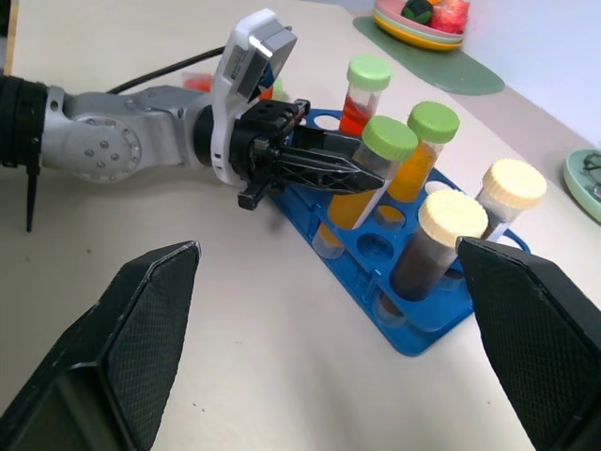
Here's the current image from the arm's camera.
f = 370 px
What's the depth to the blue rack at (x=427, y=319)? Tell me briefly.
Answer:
Roughly 23.9 centimeters from the viewpoint.
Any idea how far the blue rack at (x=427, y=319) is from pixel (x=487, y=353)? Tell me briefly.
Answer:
Estimated: 16.2 centimeters.
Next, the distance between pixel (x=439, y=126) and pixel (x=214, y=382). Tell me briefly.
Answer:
Somewhere around 23.0 centimeters.
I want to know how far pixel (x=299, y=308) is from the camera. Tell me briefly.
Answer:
About 27.2 centimeters.
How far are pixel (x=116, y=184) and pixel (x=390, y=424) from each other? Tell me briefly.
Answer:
Estimated: 27.6 centimeters.
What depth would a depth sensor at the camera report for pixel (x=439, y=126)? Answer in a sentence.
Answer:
It's about 26.7 centimeters away.
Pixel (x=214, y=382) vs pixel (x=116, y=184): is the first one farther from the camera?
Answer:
No.
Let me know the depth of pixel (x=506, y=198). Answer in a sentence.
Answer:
I'd say 24.2 centimeters.
